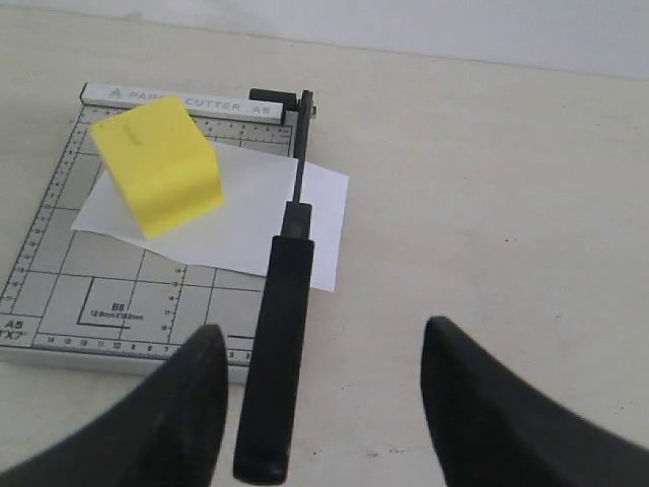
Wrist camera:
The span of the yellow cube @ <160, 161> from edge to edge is 6.1 cm.
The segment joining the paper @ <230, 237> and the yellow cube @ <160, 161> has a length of 7.3 cm.
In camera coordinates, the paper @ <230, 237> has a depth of 35.3 cm.
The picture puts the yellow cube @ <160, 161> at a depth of 31.3 cm.
